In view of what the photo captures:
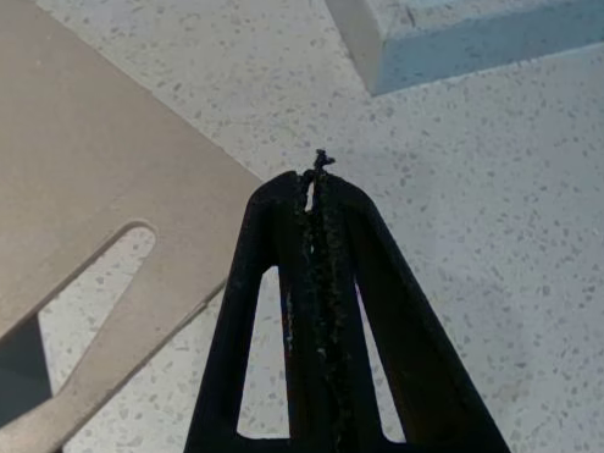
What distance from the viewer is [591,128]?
37.4cm

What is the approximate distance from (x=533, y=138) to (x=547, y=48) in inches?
1.99

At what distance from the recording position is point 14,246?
12.58 inches

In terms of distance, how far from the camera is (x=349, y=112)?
1.204 feet

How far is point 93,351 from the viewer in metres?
0.304

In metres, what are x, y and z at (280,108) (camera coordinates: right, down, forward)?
(-0.011, -0.055, 0.365)

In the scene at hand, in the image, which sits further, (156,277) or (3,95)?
(3,95)

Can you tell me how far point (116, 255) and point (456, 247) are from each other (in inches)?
5.63

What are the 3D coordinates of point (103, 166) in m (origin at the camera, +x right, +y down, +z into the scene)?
(-0.088, -0.026, 0.340)

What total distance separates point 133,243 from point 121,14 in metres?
0.128

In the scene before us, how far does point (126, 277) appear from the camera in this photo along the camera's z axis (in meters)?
0.319

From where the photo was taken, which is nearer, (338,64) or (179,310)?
(179,310)

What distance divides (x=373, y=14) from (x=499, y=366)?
15.4 centimetres

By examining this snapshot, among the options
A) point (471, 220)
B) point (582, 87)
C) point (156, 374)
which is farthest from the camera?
point (582, 87)

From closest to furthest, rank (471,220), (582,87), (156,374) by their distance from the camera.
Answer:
(156,374) → (471,220) → (582,87)

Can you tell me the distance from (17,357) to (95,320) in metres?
0.034

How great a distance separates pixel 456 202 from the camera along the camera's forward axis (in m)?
0.350

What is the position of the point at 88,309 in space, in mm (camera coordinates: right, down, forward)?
(-87, 34, 312)

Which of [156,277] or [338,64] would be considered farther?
[338,64]

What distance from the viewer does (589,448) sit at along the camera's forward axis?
304 mm

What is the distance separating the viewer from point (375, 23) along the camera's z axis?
1.110 feet

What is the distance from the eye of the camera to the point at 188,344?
310 mm

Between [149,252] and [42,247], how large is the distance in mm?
45
